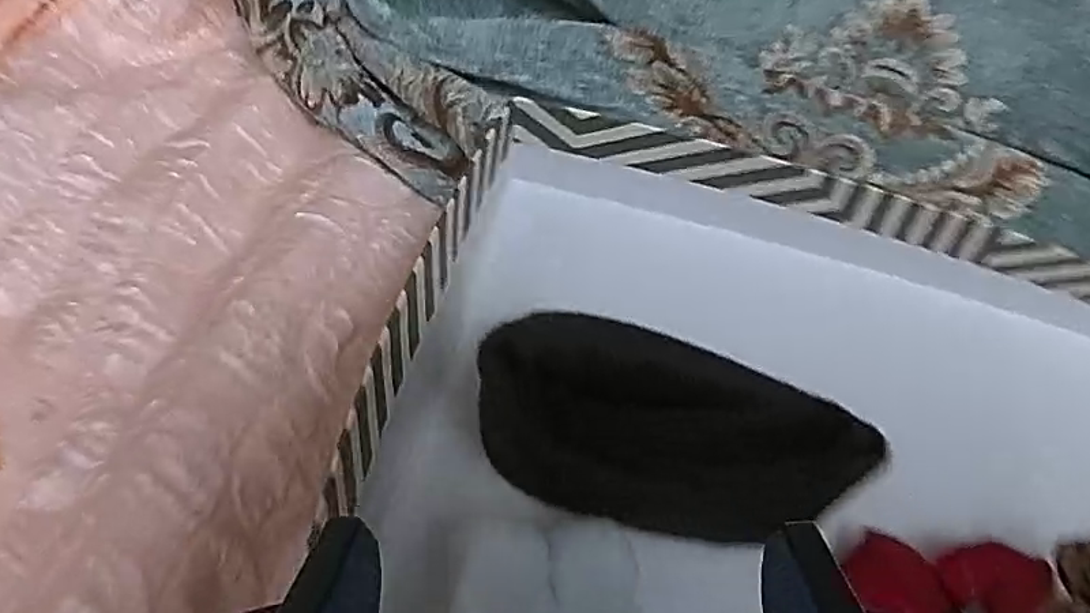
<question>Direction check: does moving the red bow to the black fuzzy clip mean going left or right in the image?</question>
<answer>left</answer>
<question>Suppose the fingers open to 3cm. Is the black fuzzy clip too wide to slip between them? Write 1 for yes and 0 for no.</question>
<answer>1</answer>
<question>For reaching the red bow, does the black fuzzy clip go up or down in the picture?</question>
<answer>down</answer>
